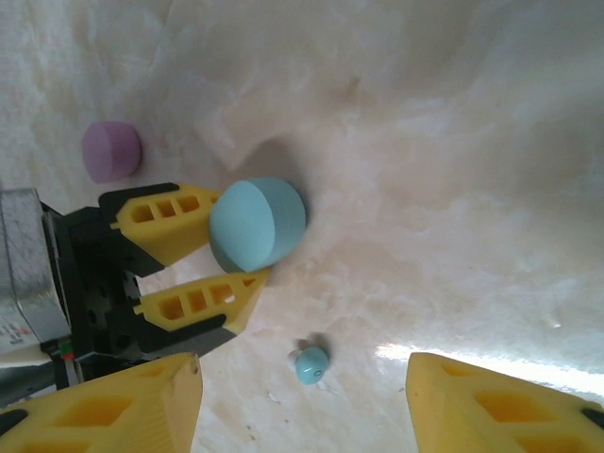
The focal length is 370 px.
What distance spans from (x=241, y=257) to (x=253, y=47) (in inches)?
4.05

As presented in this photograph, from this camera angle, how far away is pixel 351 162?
0.160 metres

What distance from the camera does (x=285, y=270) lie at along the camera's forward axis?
0.671ft

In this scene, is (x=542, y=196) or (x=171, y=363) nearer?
(x=171, y=363)

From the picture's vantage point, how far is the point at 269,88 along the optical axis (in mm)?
181

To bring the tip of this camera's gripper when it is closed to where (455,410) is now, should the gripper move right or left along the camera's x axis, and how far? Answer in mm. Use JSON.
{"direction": "right", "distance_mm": 27}

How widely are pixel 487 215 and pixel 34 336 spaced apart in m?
0.173

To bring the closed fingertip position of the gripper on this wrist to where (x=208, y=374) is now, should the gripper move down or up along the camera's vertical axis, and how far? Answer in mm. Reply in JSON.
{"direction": "down", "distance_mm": 79}

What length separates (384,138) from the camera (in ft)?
0.483

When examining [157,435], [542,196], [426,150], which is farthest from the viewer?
[426,150]

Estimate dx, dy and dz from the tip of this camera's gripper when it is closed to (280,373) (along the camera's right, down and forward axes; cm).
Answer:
(-1.4, 5.3, 13.6)

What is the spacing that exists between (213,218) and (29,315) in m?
0.086

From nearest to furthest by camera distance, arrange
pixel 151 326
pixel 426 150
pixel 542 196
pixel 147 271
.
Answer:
1. pixel 542 196
2. pixel 426 150
3. pixel 151 326
4. pixel 147 271

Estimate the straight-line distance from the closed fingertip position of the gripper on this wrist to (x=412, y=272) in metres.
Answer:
0.077

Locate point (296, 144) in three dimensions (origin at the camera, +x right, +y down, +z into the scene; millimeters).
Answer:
(-3, -41, 178)

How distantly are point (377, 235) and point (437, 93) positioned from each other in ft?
0.199

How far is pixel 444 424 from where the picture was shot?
0.071m

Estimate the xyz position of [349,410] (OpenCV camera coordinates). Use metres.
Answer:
(0.025, 0.096, 0.197)

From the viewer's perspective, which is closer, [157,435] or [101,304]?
[157,435]

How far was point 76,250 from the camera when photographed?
6.75 inches

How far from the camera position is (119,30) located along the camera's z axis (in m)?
0.260

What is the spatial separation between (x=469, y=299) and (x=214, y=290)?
111 mm

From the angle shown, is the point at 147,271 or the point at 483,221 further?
the point at 147,271

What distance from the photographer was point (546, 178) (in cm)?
11.4

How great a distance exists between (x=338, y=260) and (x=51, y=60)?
363 millimetres

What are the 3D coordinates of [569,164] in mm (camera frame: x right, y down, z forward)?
(80, -20, 110)

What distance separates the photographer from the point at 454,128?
129mm
